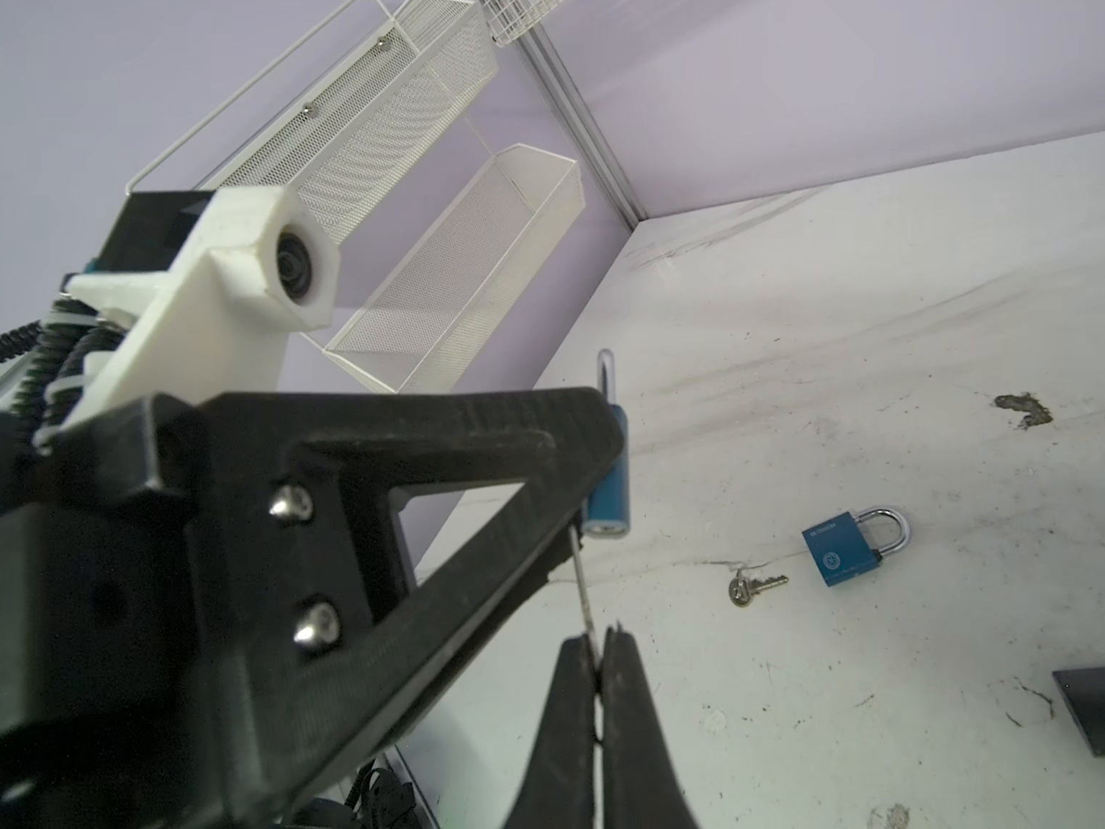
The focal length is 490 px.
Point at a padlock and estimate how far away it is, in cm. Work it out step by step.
Location: (839, 548)
Opposite edges: (815, 560), (907, 519)
Size in pixels = sqrt((907 - 815)**2 + (560 - 519)**2) = 101 px
Real size ~ 6.3 cm
Distance from the camera = focal length * real size / size in pixels = 490 * 6.3 / 101 = 30.6 cm
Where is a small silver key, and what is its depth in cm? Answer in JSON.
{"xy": [743, 590], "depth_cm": 35.4}
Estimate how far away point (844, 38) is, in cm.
48.6
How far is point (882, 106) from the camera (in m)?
0.514
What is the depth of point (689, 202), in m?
0.768
